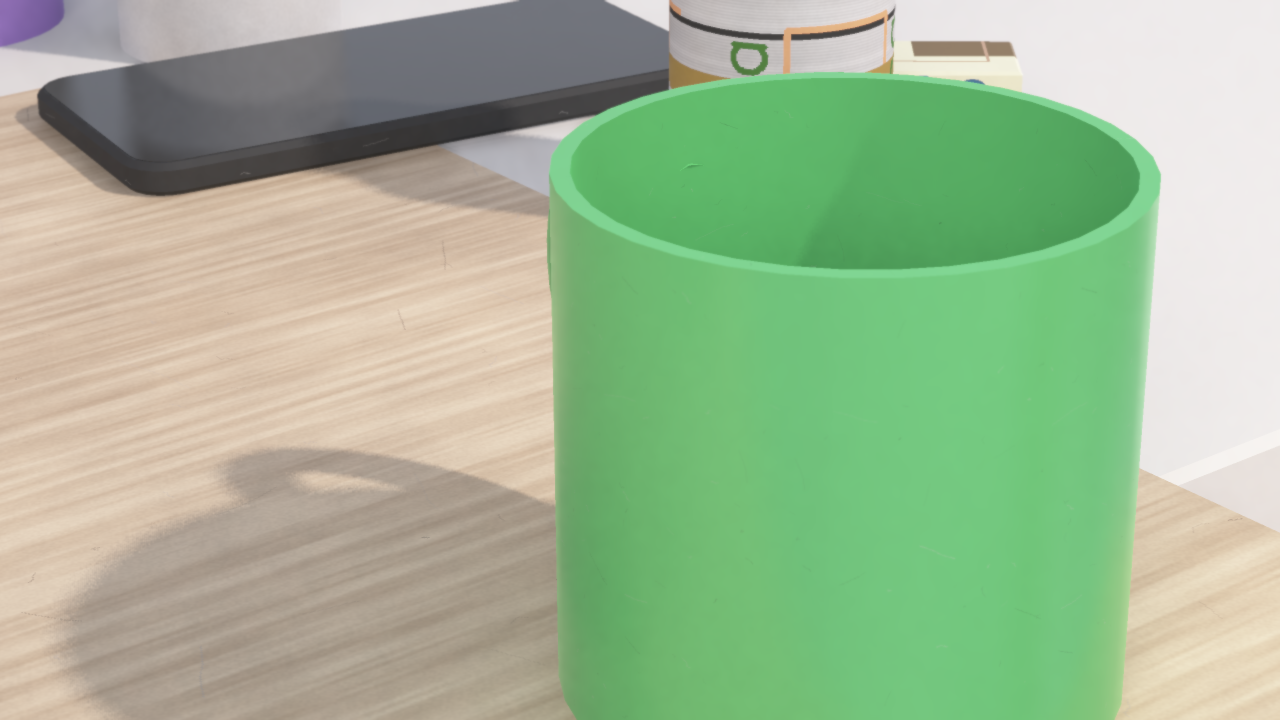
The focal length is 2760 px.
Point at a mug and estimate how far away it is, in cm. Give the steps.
Position in the image: (847, 406)
Opposite edges: (553, 396), (1144, 396)
Size in the image = 1144 - 553 = 591 px
Real size ~ 8.6 cm
Depth = focal length * real size / size in the image = 2760 * 8.6 / 591 = 40.2 cm
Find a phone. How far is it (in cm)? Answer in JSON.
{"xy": [356, 92], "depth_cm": 67.7}
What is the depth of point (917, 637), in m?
0.385
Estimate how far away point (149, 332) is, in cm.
56.1
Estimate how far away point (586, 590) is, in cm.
40.8
